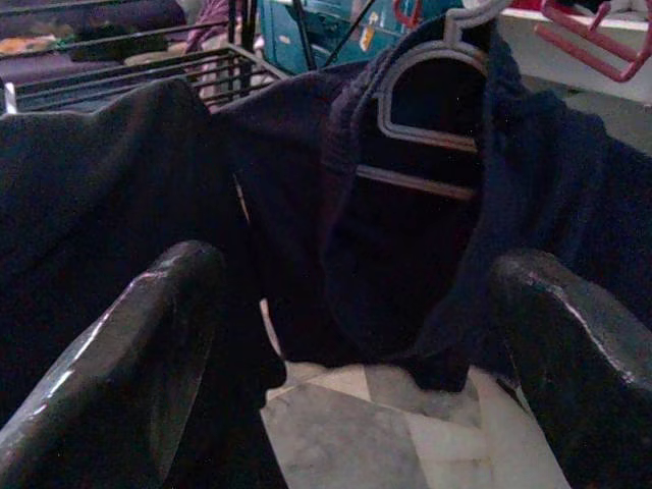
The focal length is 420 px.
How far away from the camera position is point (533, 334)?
8.2 centimetres

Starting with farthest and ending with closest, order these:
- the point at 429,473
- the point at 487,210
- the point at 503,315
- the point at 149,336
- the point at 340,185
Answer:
1. the point at 429,473
2. the point at 340,185
3. the point at 487,210
4. the point at 503,315
5. the point at 149,336

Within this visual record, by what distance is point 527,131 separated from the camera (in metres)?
0.227

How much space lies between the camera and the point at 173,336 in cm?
7.3

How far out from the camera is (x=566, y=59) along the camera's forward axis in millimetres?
705

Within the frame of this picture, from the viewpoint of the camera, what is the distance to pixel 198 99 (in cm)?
29.8

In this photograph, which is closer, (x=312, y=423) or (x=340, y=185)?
(x=340, y=185)

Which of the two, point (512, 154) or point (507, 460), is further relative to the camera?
point (507, 460)

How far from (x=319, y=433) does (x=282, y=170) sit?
71.8 cm

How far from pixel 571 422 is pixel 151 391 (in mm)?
71

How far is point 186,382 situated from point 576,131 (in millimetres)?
229

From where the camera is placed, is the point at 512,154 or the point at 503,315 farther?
the point at 512,154

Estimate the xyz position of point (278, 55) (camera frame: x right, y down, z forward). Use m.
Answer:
(-0.136, -0.487, 1.086)

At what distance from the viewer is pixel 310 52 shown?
0.872 metres

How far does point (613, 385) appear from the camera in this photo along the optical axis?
0.061 metres

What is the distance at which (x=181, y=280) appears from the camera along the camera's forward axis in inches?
3.04

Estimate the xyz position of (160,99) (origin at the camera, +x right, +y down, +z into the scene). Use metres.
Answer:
(-0.111, -0.092, 0.269)

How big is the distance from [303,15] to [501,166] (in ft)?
2.477

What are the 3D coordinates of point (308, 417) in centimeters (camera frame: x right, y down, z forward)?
(-4.8, 38.1, 89.1)

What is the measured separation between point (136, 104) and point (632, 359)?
275 millimetres

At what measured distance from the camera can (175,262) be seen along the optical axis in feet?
0.263

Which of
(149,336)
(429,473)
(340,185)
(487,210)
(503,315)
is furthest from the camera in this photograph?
(429,473)

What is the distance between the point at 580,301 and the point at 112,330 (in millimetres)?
78
